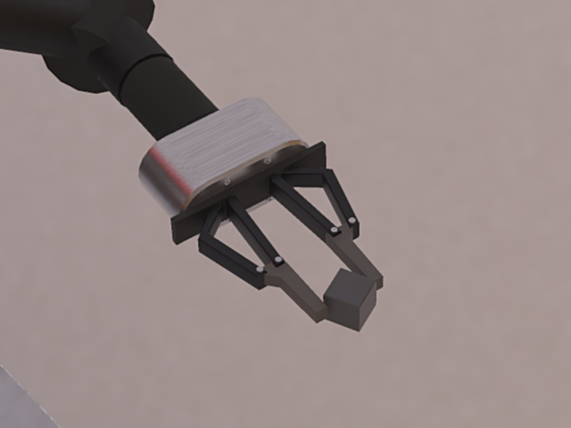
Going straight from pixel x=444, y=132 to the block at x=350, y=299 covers 1.32 m.
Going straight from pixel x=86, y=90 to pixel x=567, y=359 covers 1.00 m.
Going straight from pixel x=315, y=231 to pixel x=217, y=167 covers 0.08 m.
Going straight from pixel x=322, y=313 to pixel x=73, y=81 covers 0.31 m.
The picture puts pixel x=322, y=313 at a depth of 1.31 m.
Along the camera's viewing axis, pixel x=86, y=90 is 1.50 m out.
